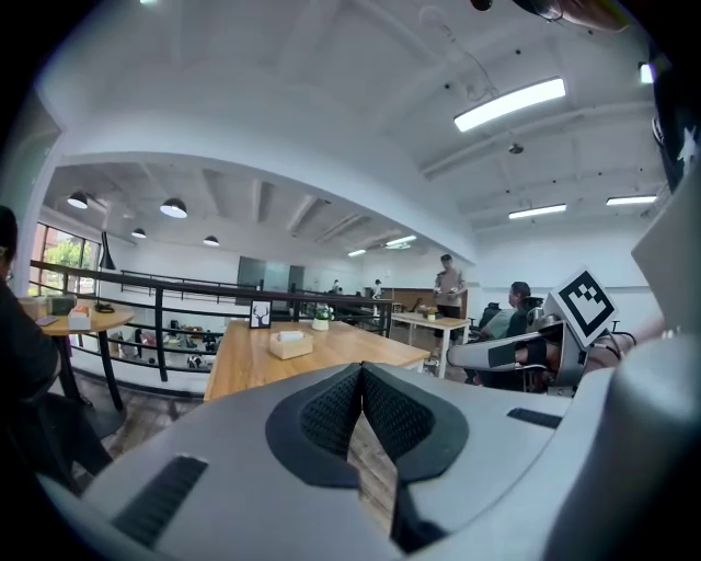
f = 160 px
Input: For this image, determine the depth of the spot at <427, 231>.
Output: 2.79 m or so.
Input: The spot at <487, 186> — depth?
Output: Maybe 2.81 m.
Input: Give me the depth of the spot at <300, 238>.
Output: Around 6.61 m.
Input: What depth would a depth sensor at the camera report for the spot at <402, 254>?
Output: Roughly 6.26 m.
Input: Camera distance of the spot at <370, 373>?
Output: Its depth is about 0.10 m.
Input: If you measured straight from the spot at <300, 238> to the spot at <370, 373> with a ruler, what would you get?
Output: I get 7.13 m.
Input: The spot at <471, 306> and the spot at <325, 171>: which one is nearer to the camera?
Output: Looks like the spot at <325, 171>.
